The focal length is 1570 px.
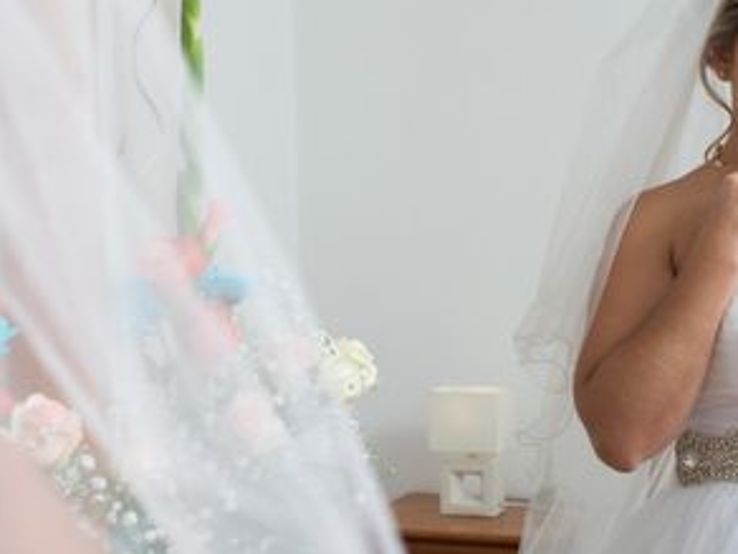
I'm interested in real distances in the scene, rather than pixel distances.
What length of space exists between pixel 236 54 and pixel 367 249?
0.37 m

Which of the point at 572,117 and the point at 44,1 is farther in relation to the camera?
the point at 572,117

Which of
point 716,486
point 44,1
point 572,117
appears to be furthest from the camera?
point 572,117

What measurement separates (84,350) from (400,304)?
6.19 ft

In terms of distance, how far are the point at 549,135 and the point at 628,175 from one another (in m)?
0.77

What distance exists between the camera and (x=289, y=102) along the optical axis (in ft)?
8.12

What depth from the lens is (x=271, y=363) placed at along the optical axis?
75cm

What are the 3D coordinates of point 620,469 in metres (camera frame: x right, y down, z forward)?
(0.22, 0.17, 1.38)

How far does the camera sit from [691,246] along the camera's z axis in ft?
4.62

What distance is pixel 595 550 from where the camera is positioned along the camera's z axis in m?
1.48

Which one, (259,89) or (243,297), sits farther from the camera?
(259,89)

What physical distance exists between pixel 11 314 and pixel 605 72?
106cm

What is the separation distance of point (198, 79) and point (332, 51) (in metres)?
1.31

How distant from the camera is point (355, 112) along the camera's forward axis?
2400mm

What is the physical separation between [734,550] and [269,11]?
1388mm

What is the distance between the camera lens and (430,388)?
2.56m

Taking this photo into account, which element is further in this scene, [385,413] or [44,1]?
[385,413]

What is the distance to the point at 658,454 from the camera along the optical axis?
1446 mm

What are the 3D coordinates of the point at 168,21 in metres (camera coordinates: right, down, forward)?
(-0.17, -0.21, 1.29)

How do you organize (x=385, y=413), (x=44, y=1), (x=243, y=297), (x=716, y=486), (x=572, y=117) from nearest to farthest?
1. (x=44, y=1)
2. (x=243, y=297)
3. (x=716, y=486)
4. (x=572, y=117)
5. (x=385, y=413)

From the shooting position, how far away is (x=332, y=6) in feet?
7.99

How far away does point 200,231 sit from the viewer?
760 millimetres

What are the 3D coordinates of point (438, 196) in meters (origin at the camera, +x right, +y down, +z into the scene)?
(0.11, -0.13, 2.43)
